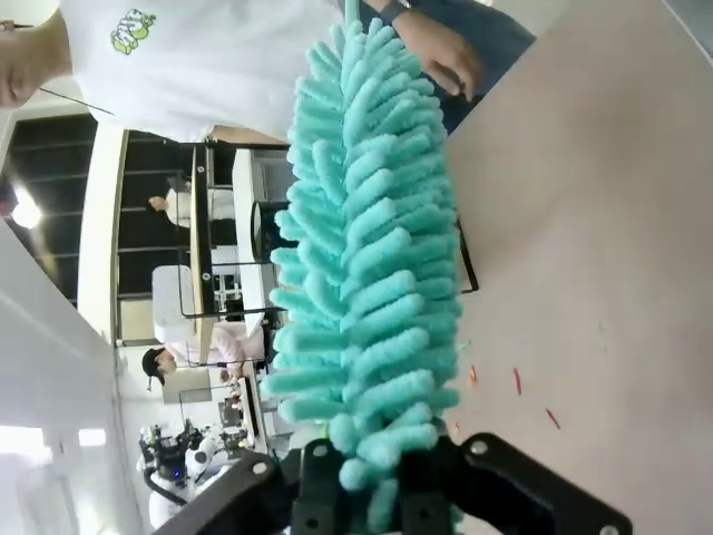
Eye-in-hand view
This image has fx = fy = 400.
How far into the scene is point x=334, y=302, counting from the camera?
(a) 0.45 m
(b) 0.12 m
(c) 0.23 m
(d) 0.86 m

(b) 0.12 m

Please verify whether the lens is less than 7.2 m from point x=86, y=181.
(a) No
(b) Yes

(b) Yes

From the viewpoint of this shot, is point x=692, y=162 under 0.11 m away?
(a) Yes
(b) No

(b) No

